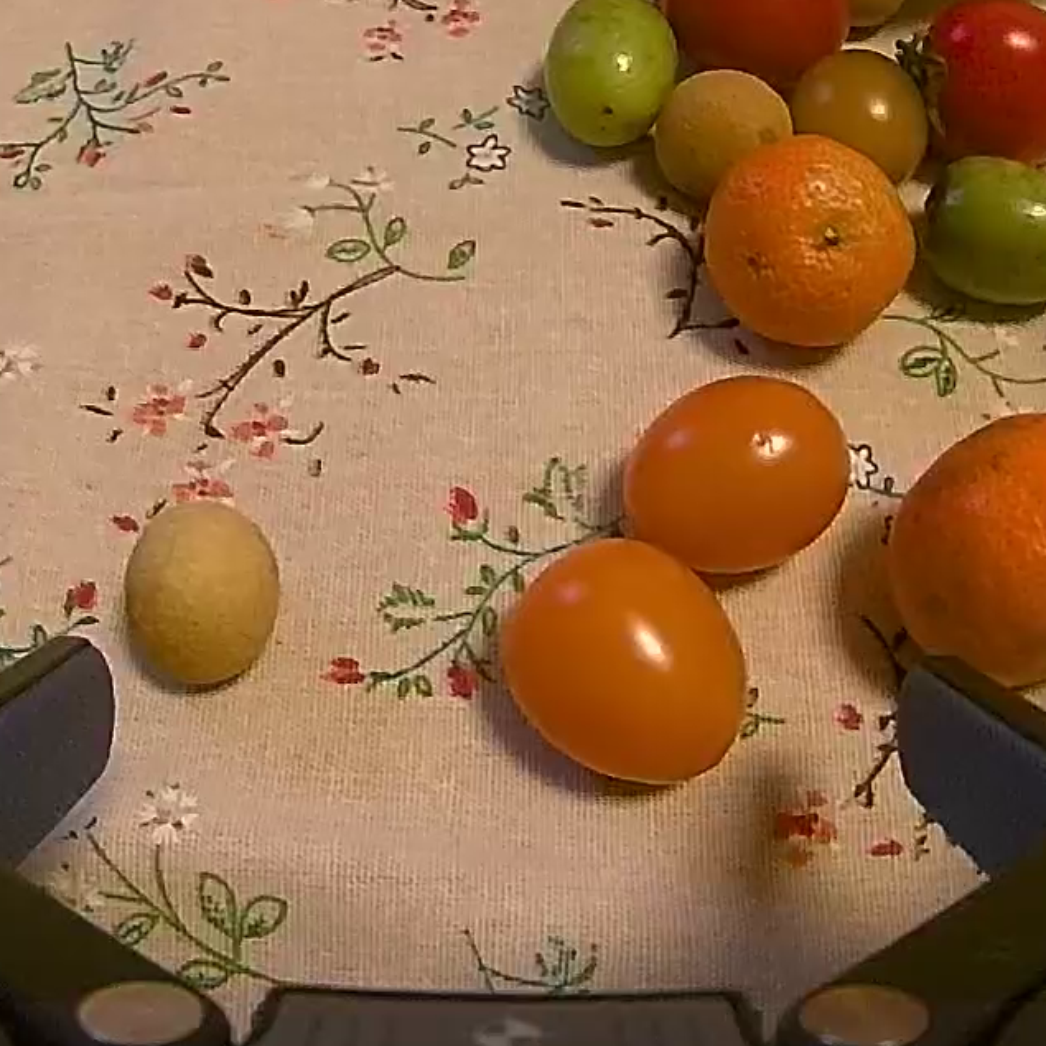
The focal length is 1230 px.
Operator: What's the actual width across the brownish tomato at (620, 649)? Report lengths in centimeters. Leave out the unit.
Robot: 3.7
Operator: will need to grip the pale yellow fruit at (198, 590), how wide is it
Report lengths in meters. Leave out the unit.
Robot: 0.024
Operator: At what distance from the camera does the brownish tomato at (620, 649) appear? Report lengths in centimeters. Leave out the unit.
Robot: 16.4
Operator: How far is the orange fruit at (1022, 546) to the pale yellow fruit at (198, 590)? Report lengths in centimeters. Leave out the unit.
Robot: 11.9
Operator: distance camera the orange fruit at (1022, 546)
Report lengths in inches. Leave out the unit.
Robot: 6.3
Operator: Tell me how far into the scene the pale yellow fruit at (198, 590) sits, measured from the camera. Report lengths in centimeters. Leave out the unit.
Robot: 17.6
